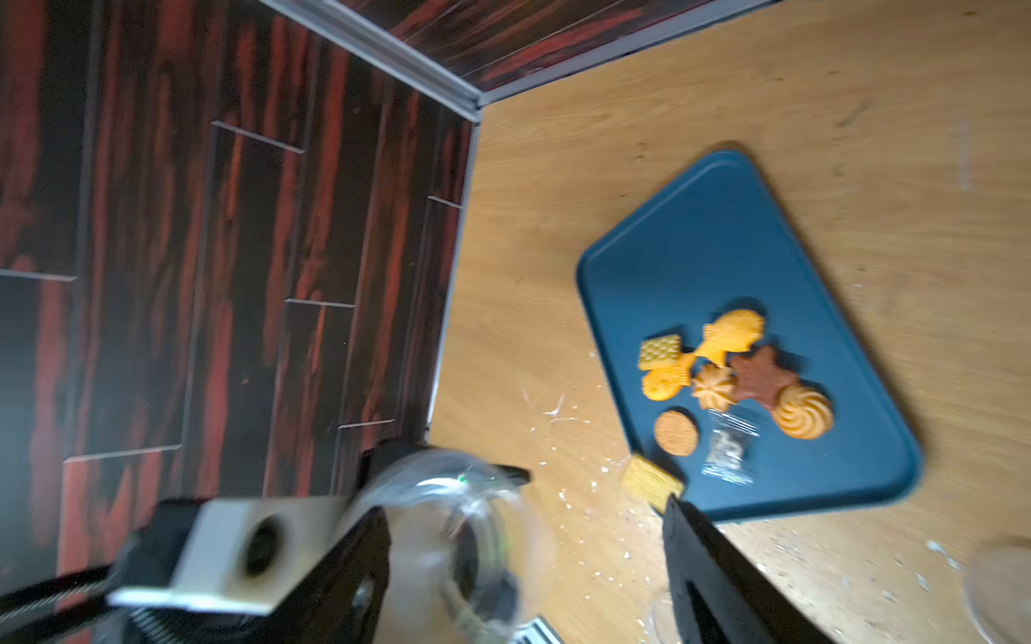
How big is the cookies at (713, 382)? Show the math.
Physical size ≈ 3.9 cm
Edge pixels: (712, 409), (715, 366)
Apparent size = √((715 - 712)² + (409 - 366)²) = 43 px
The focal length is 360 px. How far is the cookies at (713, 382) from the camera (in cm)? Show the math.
Depth = focal length · physical size / apparent size = 360 · 3.9 / 43 = 32.7 cm
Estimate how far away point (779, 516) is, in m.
0.296
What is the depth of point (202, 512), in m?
0.120
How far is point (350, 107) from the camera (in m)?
0.625
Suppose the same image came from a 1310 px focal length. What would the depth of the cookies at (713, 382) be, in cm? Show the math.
Depth = focal length · physical size / apparent size = 1310 · 3.9 / 43 = 118.8 cm
